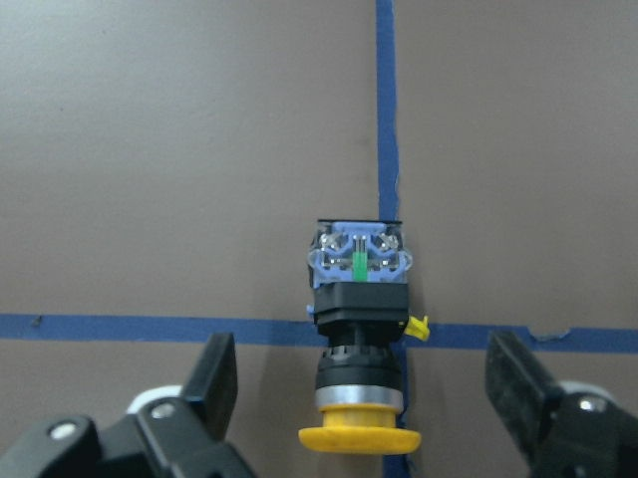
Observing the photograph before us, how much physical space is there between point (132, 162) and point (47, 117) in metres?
0.05

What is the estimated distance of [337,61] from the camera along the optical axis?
0.24 m

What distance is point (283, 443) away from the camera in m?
0.17

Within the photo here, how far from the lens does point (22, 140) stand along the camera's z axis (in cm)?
21.3

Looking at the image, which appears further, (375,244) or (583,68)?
(583,68)

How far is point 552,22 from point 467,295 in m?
0.17

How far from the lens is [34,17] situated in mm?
245

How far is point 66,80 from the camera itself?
8.98 inches

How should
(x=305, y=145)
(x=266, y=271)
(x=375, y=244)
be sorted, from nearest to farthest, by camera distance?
(x=375, y=244) < (x=266, y=271) < (x=305, y=145)

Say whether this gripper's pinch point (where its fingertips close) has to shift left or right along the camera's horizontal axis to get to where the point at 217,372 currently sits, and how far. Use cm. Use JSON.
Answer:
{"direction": "left", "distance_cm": 4.1}

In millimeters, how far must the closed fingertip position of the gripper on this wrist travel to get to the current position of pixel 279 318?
39

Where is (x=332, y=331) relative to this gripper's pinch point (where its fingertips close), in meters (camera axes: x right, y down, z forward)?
(-0.010, -0.006, 0.002)

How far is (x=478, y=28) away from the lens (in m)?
0.25

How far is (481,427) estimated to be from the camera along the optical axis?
0.552 ft

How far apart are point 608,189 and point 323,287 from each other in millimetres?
144

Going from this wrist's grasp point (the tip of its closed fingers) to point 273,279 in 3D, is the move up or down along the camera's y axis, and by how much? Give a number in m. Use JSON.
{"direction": "up", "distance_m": 0.022}

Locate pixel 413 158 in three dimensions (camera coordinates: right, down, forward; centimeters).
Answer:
(4.0, -3.6, 21.5)

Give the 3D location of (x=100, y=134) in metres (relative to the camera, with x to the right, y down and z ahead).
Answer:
(-0.105, -0.047, 0.216)

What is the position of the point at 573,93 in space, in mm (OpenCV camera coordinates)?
(124, -72, 233)

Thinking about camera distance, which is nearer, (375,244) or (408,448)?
(408,448)

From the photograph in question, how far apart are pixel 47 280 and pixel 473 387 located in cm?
17.2

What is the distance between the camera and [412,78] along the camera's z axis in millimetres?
234

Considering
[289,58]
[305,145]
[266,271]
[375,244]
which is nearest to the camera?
[375,244]

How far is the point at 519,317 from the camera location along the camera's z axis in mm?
186

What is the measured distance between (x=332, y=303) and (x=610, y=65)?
203 millimetres

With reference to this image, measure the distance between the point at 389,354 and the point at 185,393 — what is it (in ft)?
0.22

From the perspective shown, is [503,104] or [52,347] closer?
[52,347]
